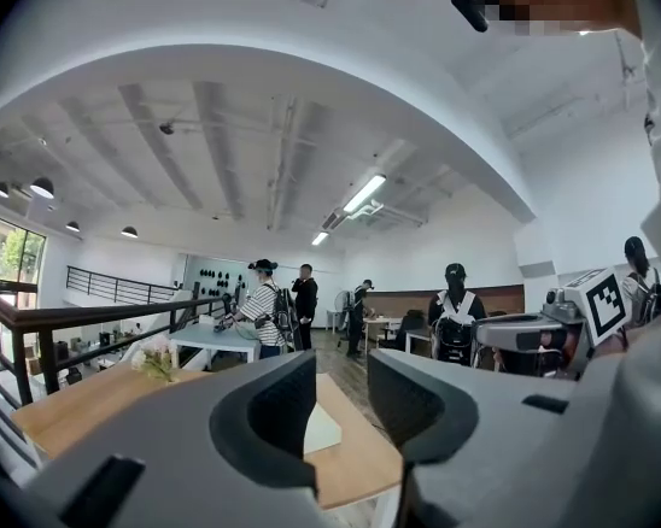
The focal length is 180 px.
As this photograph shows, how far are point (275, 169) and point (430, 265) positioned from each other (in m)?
3.368

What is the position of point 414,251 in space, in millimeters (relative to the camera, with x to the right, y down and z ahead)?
(1781, -269, 3627)

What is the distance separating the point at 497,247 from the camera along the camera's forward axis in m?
2.002

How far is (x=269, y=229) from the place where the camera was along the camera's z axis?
19.026ft

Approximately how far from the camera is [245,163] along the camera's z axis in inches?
124.91

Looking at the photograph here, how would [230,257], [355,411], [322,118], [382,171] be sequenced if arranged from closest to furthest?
[355,411] < [322,118] < [382,171] < [230,257]

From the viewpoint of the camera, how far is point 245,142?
2.626 m

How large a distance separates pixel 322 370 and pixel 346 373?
39.4 centimetres

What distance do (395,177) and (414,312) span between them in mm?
2601

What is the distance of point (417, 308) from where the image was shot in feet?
11.149

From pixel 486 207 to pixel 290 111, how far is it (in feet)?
10.171

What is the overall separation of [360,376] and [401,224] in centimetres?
332.9

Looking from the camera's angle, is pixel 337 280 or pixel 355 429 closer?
pixel 355 429

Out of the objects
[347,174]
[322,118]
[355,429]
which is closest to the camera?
[355,429]

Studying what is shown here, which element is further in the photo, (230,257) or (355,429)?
(230,257)

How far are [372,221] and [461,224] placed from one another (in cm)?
220.7

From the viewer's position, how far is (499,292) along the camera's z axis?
6.368 ft

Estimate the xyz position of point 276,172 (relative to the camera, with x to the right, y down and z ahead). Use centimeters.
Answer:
(-97.7, -163.6, 301.2)

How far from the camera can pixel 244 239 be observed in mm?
5584

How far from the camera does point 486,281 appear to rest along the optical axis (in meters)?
2.138

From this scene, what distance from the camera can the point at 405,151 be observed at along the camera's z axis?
2246mm

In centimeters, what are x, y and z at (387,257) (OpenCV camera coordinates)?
(144.7, -16.8, 444.3)
